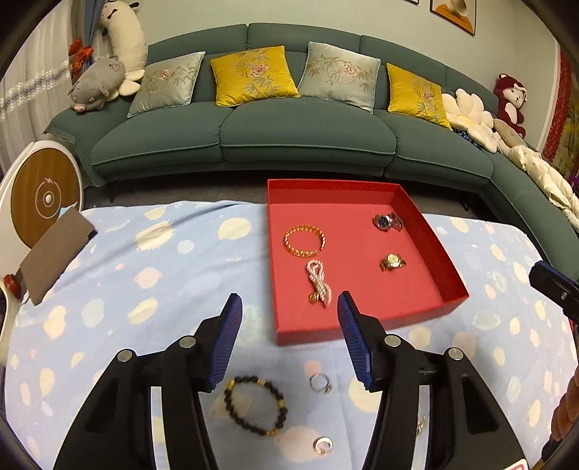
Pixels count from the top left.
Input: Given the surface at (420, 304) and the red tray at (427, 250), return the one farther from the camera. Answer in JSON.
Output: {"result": "red tray at (427, 250)"}
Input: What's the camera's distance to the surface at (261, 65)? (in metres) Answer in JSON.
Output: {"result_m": 0.877}
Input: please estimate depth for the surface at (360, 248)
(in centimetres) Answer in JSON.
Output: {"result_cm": 32.0}
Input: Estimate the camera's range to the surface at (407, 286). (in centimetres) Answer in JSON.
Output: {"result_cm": 27.7}
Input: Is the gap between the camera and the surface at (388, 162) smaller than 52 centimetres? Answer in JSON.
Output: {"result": false}
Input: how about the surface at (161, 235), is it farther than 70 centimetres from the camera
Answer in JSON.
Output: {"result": false}
